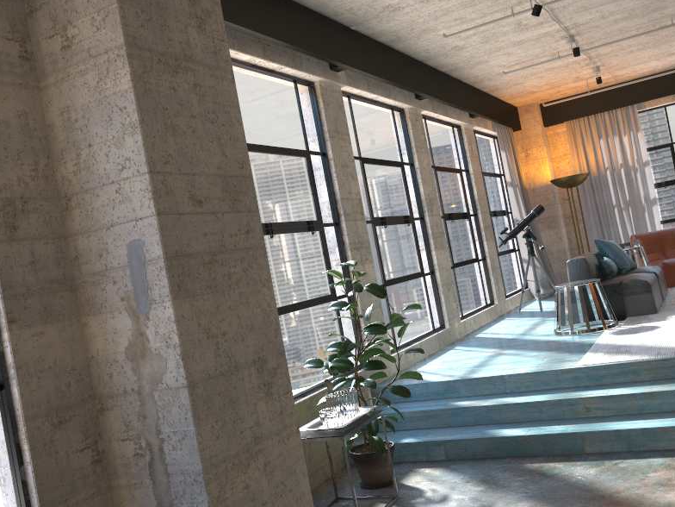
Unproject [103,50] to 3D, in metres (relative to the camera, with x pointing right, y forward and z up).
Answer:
(-1.10, 3.55, 0.96)

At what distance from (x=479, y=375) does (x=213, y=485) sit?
3.20 meters

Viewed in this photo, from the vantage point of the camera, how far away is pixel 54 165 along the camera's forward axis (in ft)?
12.2

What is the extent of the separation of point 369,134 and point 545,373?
3.08 m

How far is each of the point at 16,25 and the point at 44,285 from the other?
1.29 m

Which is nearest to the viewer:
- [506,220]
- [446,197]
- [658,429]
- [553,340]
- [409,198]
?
[658,429]

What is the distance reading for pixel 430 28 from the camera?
7.60 meters

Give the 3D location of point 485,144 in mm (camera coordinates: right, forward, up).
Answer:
(2275, 11935, 1682)

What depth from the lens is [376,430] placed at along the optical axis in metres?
5.08

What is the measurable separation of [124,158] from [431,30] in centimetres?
489

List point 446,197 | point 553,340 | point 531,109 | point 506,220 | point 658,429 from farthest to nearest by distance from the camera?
point 531,109, point 506,220, point 446,197, point 553,340, point 658,429

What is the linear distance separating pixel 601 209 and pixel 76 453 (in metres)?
11.2

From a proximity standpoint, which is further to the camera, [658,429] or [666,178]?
[666,178]

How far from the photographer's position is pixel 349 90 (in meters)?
7.33

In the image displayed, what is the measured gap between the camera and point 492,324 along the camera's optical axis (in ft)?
32.1

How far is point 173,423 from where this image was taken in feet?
11.5

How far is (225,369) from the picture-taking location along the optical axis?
3.74m

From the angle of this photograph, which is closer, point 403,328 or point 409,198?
point 403,328

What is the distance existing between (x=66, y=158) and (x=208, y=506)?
180 centimetres

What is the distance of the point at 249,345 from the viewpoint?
13.0 ft

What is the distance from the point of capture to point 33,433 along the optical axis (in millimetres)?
3336

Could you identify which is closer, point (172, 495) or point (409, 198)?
point (172, 495)

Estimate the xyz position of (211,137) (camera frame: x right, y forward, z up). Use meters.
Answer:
(-0.66, 4.00, 0.61)
